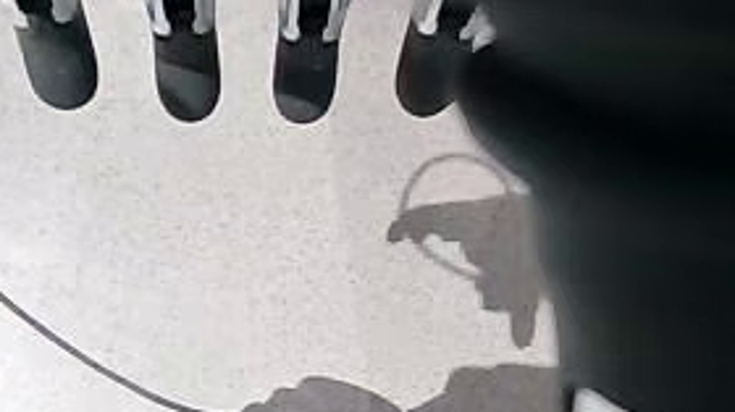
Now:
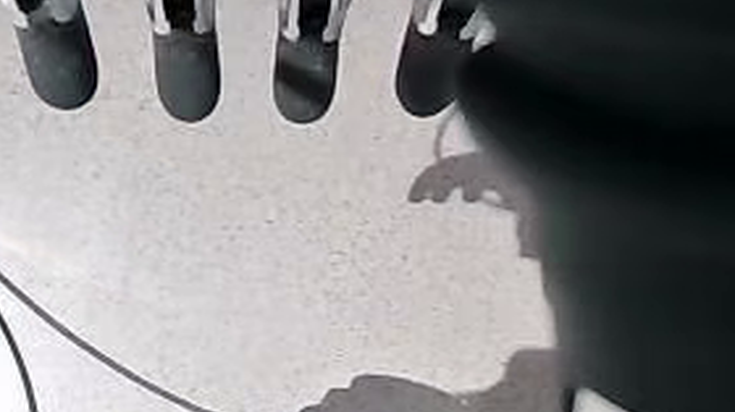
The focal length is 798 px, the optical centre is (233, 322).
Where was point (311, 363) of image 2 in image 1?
[254, 363]
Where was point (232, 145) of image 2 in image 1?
[190, 148]
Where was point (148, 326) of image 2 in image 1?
[98, 318]
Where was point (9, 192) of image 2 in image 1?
out of view
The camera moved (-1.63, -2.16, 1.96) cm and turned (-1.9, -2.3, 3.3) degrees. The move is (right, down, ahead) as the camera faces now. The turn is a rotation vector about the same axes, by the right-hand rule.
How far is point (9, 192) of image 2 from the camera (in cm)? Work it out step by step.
Match in image 1: out of view, so can't triangulate
Depth by eye ≈ 61.4 cm
